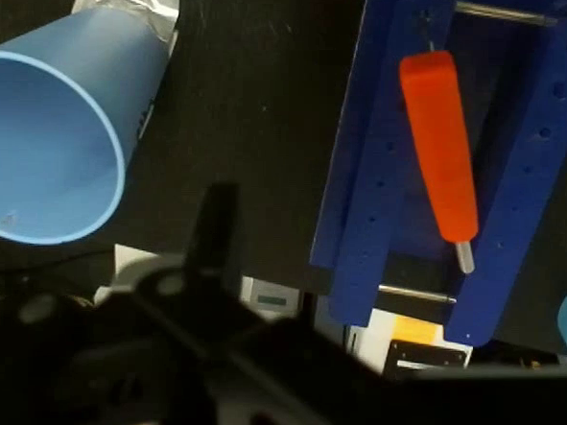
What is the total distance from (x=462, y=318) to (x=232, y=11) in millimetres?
213

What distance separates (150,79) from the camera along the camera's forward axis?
0.363 metres

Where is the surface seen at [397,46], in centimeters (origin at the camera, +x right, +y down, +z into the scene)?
(5.1, -7.4, 30.7)

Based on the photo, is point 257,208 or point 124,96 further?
point 257,208

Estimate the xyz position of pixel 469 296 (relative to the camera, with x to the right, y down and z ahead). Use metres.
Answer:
(0.096, 0.043, 0.360)

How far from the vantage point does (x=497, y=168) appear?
333 mm

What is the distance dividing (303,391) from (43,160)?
298mm

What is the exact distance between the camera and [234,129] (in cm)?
43.3

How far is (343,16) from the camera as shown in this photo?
15.39 inches

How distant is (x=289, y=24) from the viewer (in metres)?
0.397

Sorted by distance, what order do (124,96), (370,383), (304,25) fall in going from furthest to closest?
(304,25) > (124,96) > (370,383)

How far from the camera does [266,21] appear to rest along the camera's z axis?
1.308 feet

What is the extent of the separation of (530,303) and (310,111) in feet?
0.650

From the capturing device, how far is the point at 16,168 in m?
0.339

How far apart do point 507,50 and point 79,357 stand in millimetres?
313

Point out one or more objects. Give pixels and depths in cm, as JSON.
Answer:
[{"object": "blue rack", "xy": [531, 162], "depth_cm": 31.6}, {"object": "black tabletop", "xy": [262, 123], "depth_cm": 42.8}]

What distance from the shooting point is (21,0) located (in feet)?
1.352

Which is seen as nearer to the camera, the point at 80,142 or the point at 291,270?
the point at 80,142
